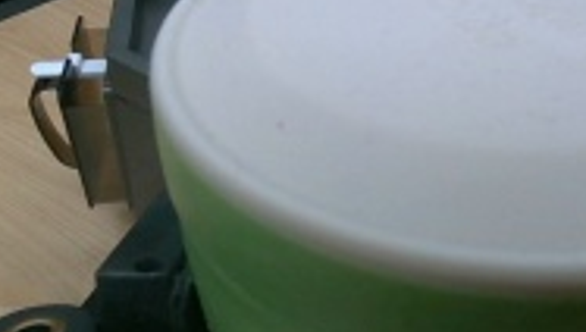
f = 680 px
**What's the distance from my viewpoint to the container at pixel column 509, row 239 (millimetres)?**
45

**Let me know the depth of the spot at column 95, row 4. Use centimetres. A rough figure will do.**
59

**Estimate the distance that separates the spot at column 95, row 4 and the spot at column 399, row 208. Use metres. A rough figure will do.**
0.58

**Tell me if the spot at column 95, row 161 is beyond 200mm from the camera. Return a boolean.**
true

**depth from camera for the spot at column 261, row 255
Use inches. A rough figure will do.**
2

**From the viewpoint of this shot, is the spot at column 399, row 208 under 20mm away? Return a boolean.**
false

